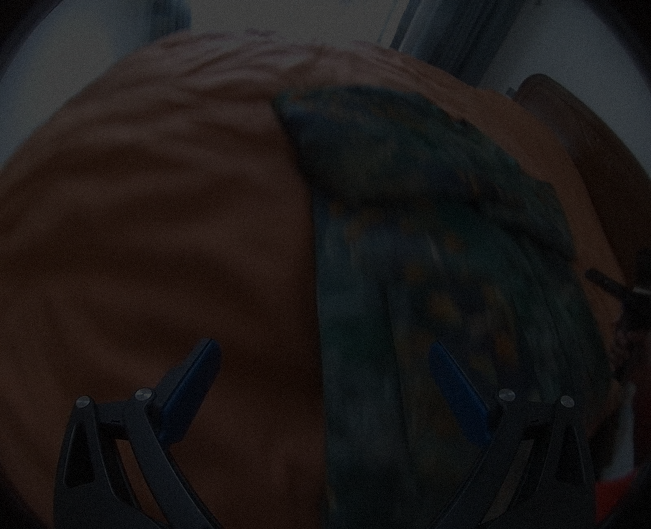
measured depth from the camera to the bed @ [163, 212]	16.7 cm
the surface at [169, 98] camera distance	24.8 cm
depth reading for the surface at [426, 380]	13.2 cm
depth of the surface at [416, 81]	65.3 cm
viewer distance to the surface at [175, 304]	14.0 cm
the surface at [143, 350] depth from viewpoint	11.7 cm
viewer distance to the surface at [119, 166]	17.6 cm
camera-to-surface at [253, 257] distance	17.4 cm
